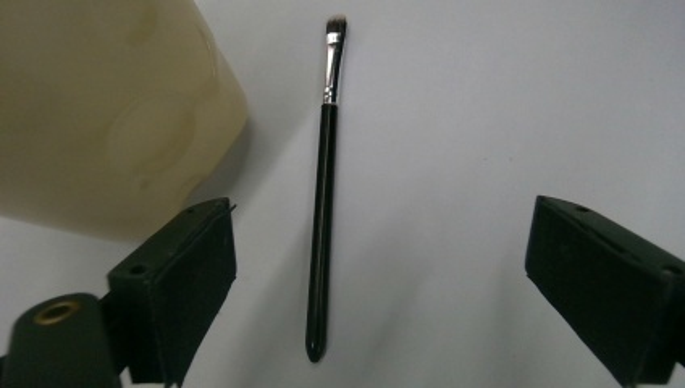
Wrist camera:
In this picture, how far from the camera is the surface at x=564, y=16? Measure in centimetres. Return JSON. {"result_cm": 16.3}
Relative to the camera, is the surface at x=653, y=249 nearer than the surface at x=380, y=341? Return JSON. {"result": true}
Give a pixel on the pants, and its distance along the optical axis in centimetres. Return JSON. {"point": null, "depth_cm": null}
Distance, the pale grey desk at x=487, y=122 to the surface at x=188, y=288? Measure in centimetres. Return JSON. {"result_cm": 13.2}
Please determine how far apart the silver ferrule at x=333, y=73 and the surface at x=403, y=141 are. Measure in centimetres. Return JSON. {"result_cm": 4.6}
